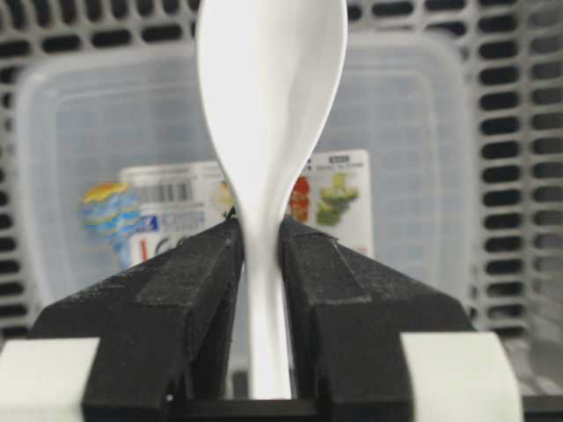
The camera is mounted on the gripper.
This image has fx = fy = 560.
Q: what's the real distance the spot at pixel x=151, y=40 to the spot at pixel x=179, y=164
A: distance from the spot at pixel x=151, y=40 to the spot at pixel x=179, y=164 is roughly 11 centimeters
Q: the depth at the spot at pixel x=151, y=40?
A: In camera coordinates, the spot at pixel x=151, y=40 has a depth of 33 centimeters.
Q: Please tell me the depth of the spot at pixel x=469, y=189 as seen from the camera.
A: Seen from the camera, the spot at pixel x=469, y=189 lies at a depth of 26 centimeters.
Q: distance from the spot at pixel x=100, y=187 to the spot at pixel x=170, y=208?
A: The spot at pixel x=100, y=187 and the spot at pixel x=170, y=208 sit about 3 centimeters from each other.
